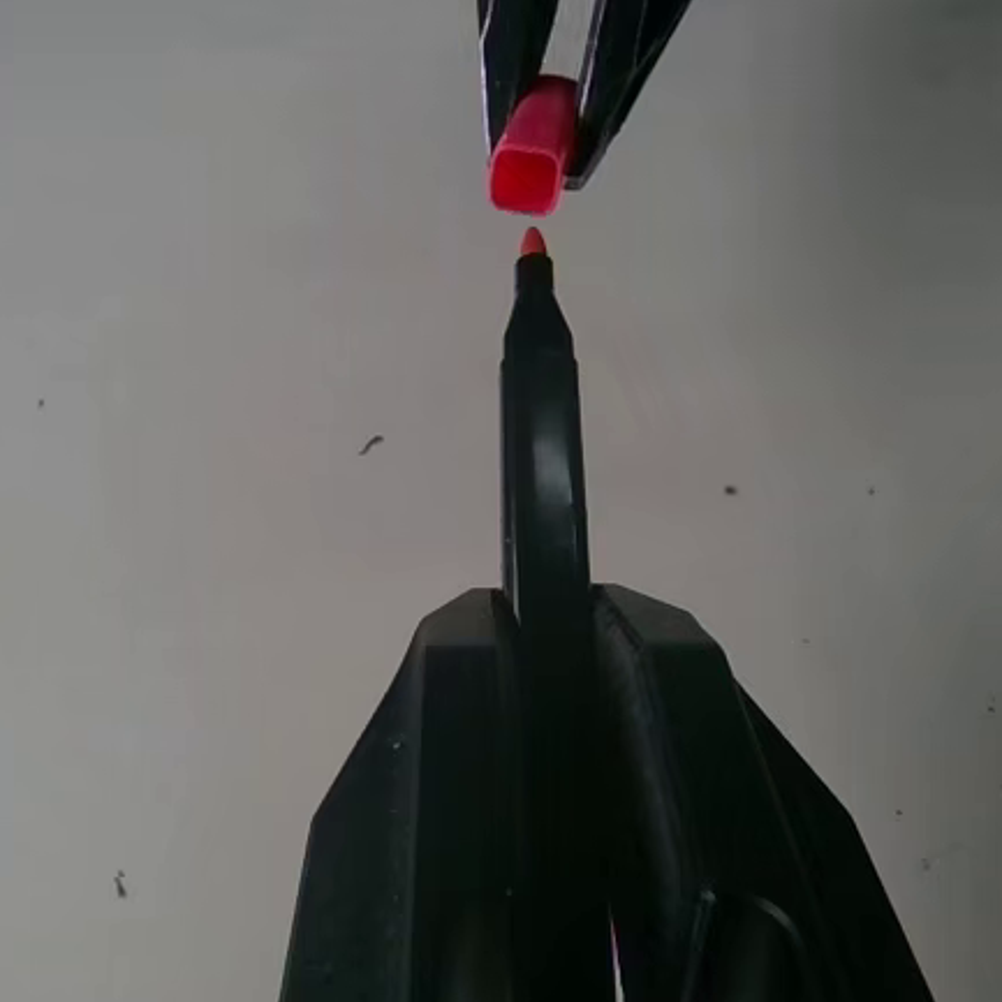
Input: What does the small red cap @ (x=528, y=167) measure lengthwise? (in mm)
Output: 19 millimeters
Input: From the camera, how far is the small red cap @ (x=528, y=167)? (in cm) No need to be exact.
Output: 12 centimeters
